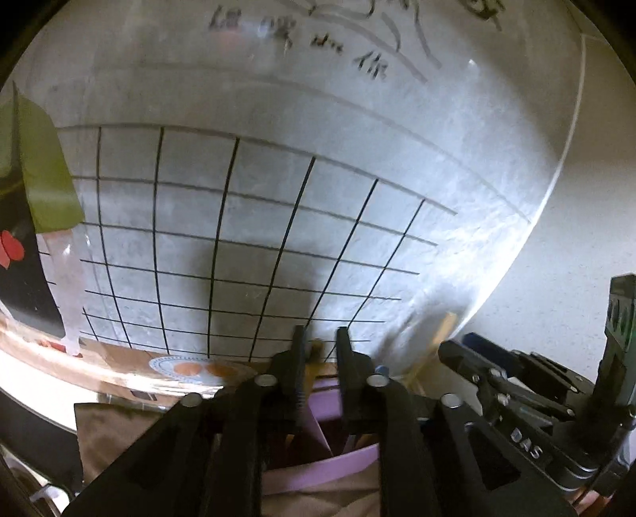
foreground pick, point (256,77) vs point (387,145) ... Point (256,77)
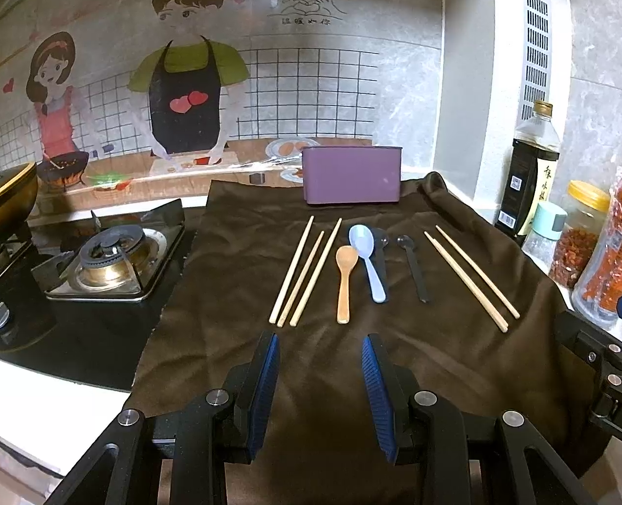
foreground pick, point (274,356) vs point (297,190) ... Point (274,356)
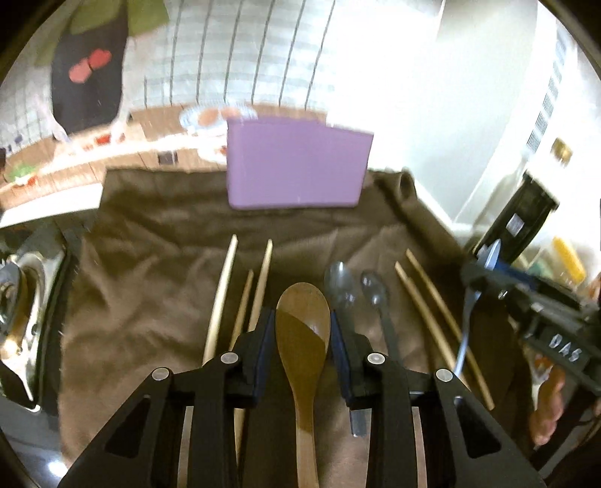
foreground pick, point (335,377) vs point (161,98) ... Point (335,377)
